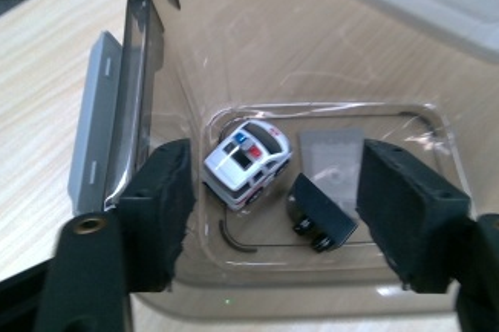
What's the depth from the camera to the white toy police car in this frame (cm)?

21.0

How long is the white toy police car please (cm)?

6.4

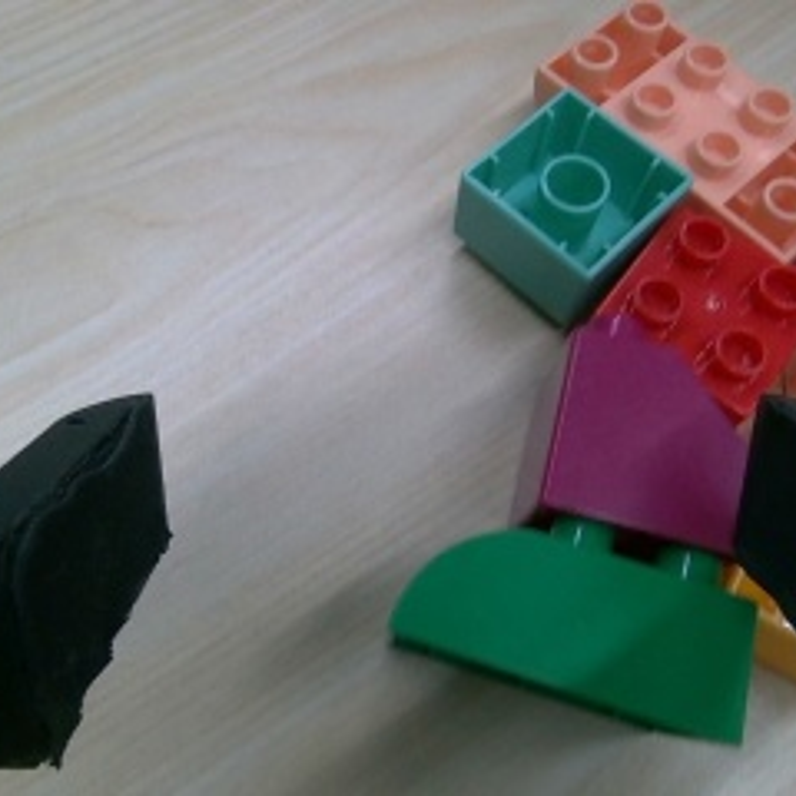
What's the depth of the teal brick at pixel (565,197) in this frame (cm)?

14.3

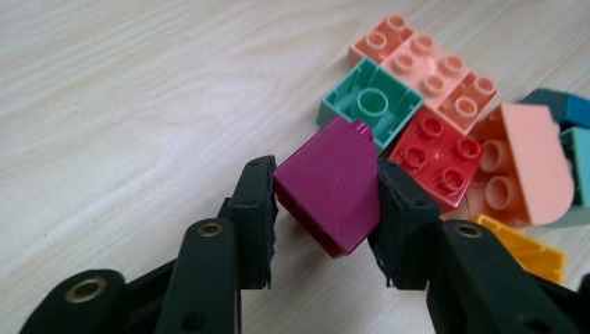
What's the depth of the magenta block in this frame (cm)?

9.0

